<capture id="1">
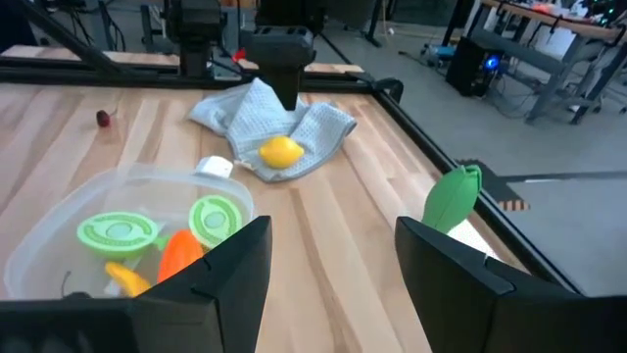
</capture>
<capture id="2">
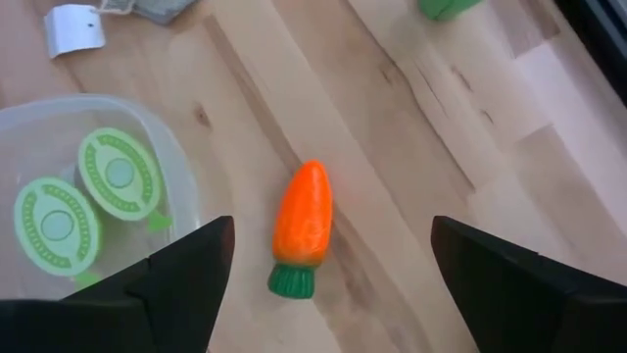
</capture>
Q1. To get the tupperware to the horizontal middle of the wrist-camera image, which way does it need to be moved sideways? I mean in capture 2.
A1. right

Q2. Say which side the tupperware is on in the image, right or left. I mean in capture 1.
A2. left

